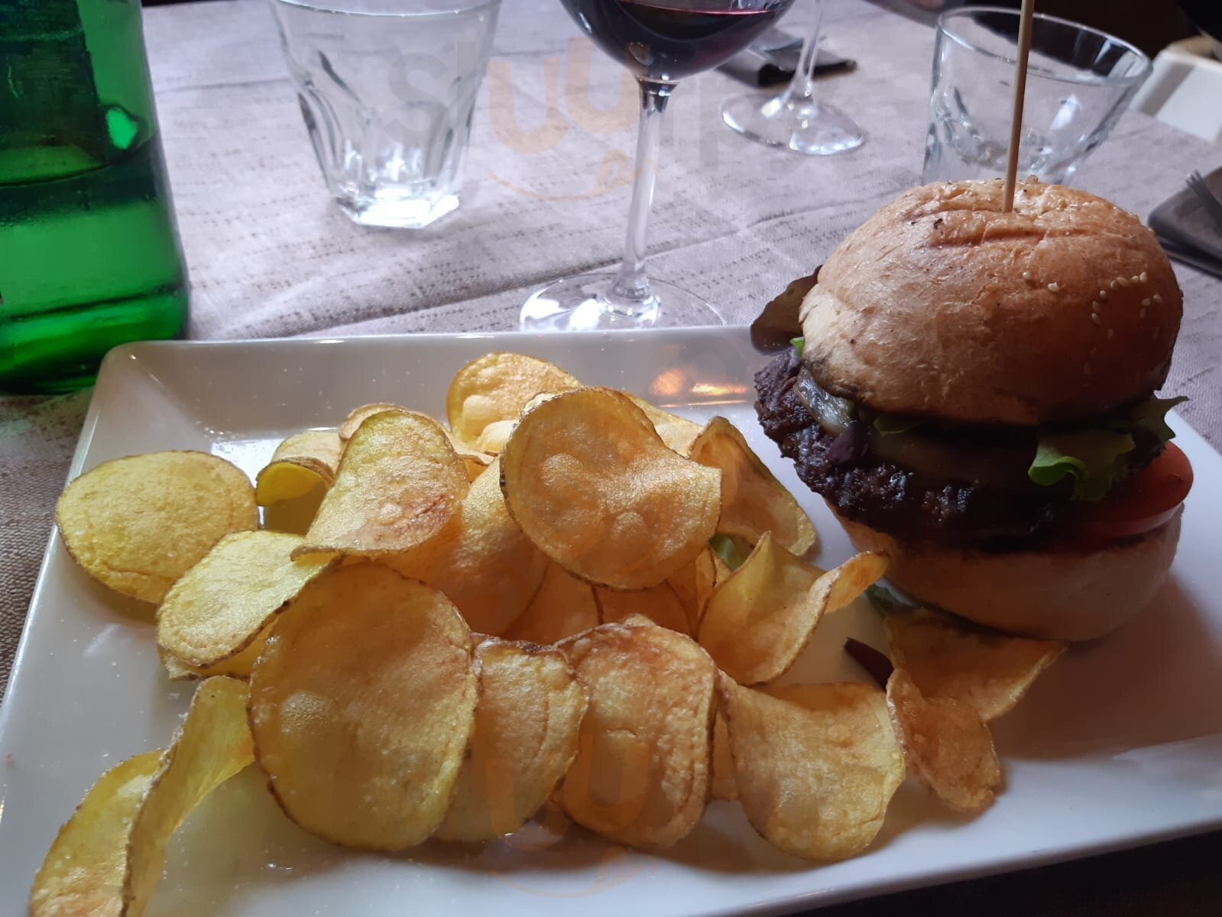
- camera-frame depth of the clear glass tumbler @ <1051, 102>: 0.477 metres.
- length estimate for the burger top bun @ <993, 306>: 0.096 metres.
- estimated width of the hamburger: 0.103 metres.
